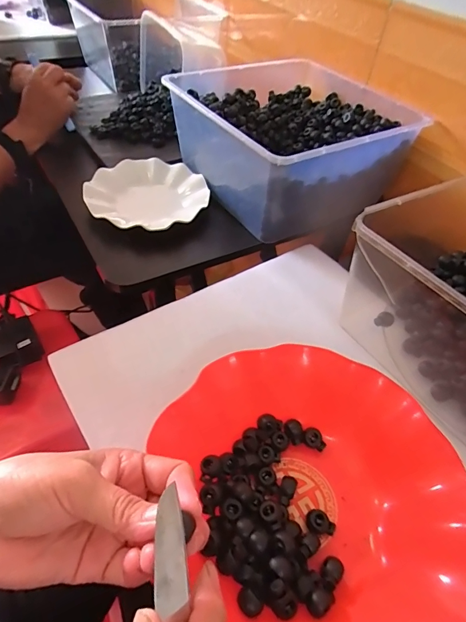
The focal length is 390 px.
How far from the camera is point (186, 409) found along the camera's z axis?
0.320m

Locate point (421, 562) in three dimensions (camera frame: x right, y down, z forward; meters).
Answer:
(0.129, 0.172, 0.267)

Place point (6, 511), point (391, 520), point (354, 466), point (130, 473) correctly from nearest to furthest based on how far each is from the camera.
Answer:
point (6, 511) < point (130, 473) < point (391, 520) < point (354, 466)

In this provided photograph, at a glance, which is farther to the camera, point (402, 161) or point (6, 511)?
point (402, 161)

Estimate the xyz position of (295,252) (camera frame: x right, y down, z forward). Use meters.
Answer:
(0.089, -0.083, 0.551)

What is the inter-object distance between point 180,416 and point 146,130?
60.7 cm

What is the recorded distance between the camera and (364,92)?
0.641 m

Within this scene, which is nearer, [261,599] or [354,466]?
[261,599]

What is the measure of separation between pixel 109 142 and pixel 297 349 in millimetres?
585

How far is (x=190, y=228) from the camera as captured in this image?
57.1cm

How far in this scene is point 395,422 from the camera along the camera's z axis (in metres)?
0.321

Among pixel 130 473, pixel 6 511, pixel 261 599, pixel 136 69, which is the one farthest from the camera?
pixel 136 69

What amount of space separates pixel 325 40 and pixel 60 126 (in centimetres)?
61.2

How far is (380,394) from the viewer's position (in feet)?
1.086

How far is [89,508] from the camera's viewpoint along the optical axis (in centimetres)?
19.6

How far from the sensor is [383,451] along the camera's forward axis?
0.322 meters

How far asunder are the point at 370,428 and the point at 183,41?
0.666 metres

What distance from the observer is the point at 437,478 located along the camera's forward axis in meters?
0.288

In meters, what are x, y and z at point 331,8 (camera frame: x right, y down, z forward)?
(0.167, -0.512, 0.661)

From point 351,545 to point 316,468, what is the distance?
2.44 inches

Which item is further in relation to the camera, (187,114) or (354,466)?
(187,114)

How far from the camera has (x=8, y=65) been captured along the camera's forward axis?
0.783 meters

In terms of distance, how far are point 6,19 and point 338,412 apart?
1.484 m
